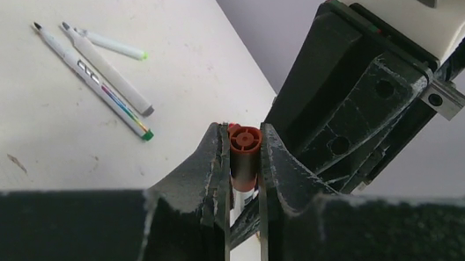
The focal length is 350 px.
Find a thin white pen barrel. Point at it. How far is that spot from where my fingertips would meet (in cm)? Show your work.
Where the fingertips would meet: at (247, 132), depth: about 14.9 cm
Thin white pen barrel: at (97, 39), depth: about 32.5 cm
Forward = object depth - fingertip depth = 32.5 - 14.9 = 17.6 cm
Right of the fingertips: about -14.2 cm
Down from the fingertips: about -6.7 cm
Distance = sqrt(forward^2 + right^2 + down^2) = sqrt(17.6^2 + (-14.2)^2 + (-6.7)^2) = 23.6 cm
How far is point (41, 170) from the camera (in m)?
0.224
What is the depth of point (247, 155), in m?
0.118
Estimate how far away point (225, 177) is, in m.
0.102
